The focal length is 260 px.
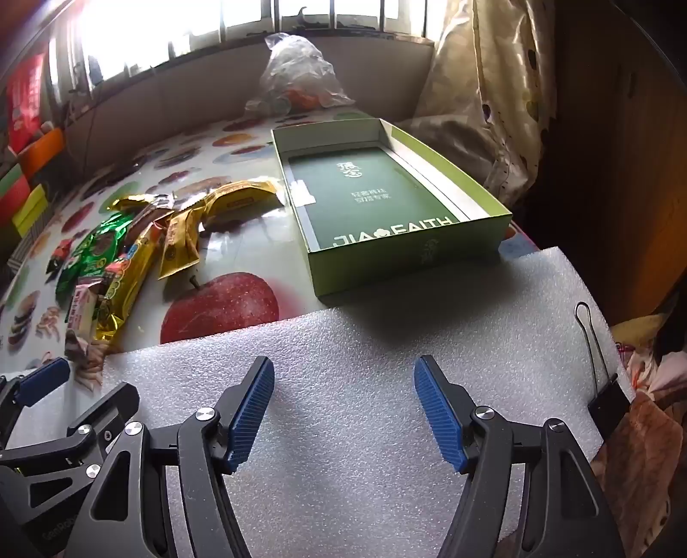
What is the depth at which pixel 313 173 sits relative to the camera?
10.15 inches

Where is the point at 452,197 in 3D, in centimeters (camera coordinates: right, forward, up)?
(10.1, 21.7, 8.7)

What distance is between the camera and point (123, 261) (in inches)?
6.01

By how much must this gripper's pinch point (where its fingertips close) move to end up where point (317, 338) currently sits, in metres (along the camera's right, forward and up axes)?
(-0.014, 0.006, 0.013)

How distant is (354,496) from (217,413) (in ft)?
0.22

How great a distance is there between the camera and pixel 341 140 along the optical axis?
309mm

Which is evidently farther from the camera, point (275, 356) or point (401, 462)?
point (275, 356)

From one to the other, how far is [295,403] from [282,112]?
571 mm

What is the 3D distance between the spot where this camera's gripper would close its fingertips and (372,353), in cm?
1.5

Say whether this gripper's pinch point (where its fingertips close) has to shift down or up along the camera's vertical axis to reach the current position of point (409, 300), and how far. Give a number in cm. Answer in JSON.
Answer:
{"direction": "up", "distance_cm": 3.2}

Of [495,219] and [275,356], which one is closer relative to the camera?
[275,356]

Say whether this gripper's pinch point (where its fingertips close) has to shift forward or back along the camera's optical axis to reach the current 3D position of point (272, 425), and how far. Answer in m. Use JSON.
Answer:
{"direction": "back", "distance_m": 0.023}

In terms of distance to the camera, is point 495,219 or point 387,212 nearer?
point 495,219

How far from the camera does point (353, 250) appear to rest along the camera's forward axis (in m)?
0.14

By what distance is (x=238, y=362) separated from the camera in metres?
0.13

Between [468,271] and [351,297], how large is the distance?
0.08 metres

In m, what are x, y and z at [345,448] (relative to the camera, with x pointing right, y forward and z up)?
(0.001, 0.100, -0.067)

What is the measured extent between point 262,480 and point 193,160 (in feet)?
1.39

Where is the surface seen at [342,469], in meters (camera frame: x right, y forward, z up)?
(0.000, 0.094, -0.075)

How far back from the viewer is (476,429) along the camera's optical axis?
66 millimetres

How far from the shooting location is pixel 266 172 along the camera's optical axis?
0.889 feet

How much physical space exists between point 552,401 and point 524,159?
0.60 metres

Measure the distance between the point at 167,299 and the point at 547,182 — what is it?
85.8 centimetres

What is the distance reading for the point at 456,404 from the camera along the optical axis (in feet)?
0.25

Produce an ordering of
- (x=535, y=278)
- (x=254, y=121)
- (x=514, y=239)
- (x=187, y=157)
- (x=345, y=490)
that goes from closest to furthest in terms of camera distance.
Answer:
(x=345, y=490) < (x=535, y=278) < (x=514, y=239) < (x=187, y=157) < (x=254, y=121)

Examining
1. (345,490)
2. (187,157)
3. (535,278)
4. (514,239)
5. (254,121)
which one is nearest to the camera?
(345,490)

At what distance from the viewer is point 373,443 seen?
0.332ft
